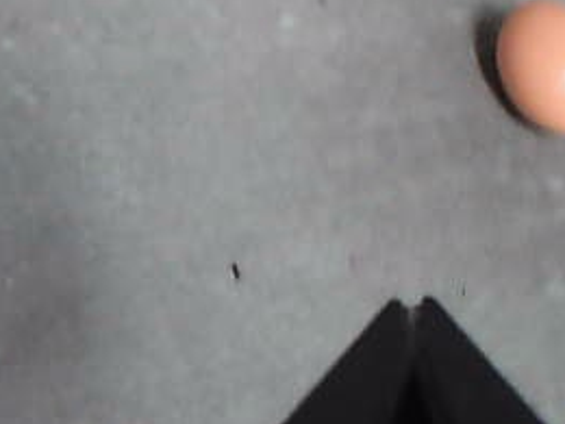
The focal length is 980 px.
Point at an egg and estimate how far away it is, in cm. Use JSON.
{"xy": [550, 55], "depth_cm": 41.5}
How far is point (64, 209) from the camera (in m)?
0.31
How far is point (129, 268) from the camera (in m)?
0.32
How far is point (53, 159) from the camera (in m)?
0.32
